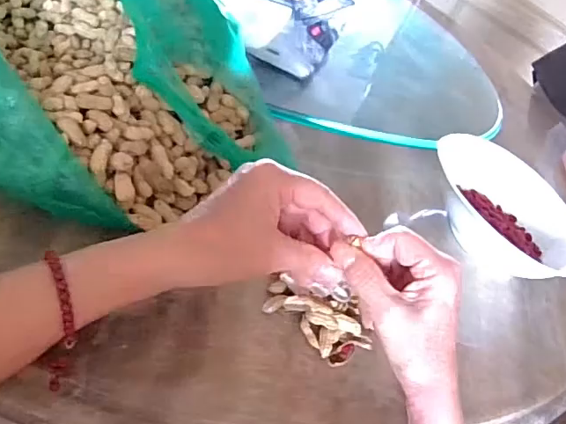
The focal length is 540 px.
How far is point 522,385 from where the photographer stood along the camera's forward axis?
1.422 feet

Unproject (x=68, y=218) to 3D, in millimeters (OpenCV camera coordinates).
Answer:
(-147, 1, 352)

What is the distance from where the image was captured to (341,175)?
21.09 inches

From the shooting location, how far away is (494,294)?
0.510 meters

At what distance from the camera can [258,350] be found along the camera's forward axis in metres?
0.355

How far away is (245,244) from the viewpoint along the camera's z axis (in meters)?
0.309

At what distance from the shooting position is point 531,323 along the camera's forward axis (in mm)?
506

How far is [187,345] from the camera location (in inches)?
13.38

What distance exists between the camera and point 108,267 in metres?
0.287

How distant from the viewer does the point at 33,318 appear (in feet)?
0.900
